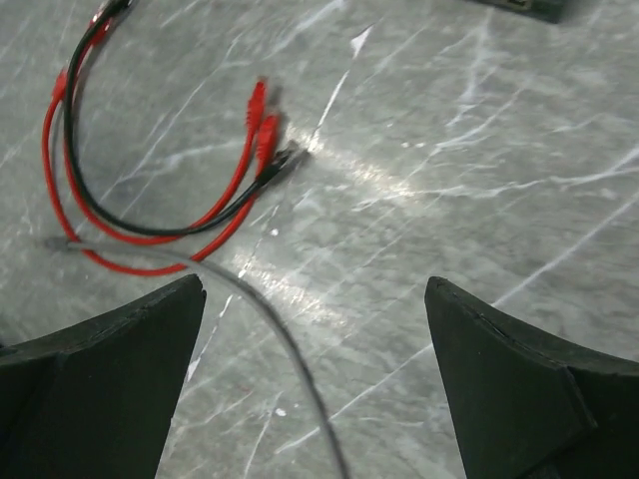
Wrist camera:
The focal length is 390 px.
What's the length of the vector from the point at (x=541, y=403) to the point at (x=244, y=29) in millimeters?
355 mm
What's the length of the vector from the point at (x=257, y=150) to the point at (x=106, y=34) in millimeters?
223 mm
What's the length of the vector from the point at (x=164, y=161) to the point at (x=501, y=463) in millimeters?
350 mm
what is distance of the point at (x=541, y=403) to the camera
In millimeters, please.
69 mm
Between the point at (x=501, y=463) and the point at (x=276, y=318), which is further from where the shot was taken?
The point at (x=276, y=318)
